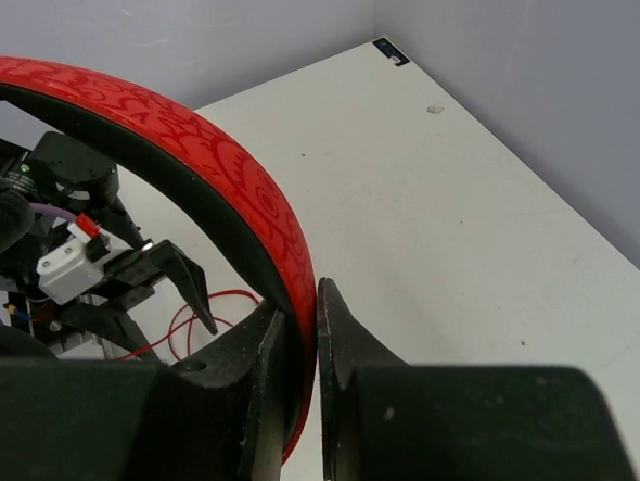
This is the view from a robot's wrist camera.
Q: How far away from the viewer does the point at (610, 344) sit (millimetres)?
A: 555 mm
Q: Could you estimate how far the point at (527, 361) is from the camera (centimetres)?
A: 55.4 cm
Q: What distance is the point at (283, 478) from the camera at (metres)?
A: 0.508 m
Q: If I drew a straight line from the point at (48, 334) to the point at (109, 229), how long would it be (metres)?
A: 0.315 m
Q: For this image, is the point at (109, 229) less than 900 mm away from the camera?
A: Yes
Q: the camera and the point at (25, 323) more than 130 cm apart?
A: No
